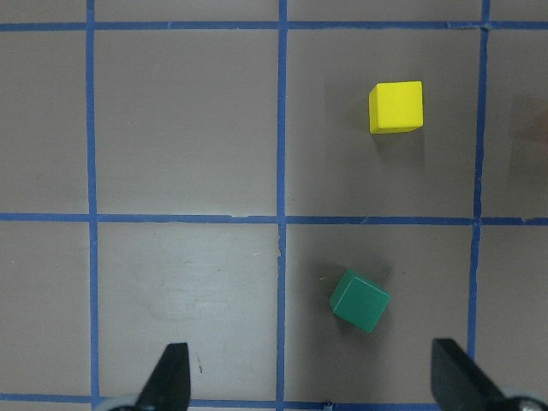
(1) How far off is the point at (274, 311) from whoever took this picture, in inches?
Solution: 19.8 inches or so.
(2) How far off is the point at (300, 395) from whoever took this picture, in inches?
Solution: 20.0 inches or so.
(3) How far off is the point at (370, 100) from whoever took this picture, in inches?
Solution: 18.6 inches or so.
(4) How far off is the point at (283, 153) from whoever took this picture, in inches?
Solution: 19.4 inches or so.
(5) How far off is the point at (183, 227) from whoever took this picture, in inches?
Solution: 19.7 inches or so.
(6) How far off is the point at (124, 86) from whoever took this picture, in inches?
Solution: 19.4 inches or so.
